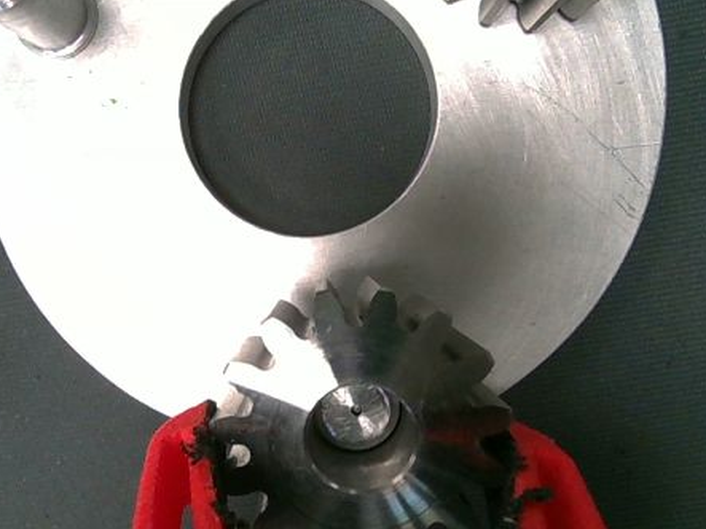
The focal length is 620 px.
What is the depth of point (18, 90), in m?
0.12
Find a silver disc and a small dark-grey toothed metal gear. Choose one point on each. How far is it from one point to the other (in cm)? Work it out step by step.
Silver disc: pixel (512, 227), depth ≈ 12.3 cm
Small dark-grey toothed metal gear: pixel (360, 411), depth ≈ 8.9 cm
Offset across the image ≈ 4.5 cm
Depth offset = 12.3 - 8.9 = 3.4 cm
Total distance = √(offset across the image² + depth offset²) = √(4.5² + 3.4²) = 5.6 cm
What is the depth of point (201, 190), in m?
0.13
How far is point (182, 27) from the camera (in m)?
0.12
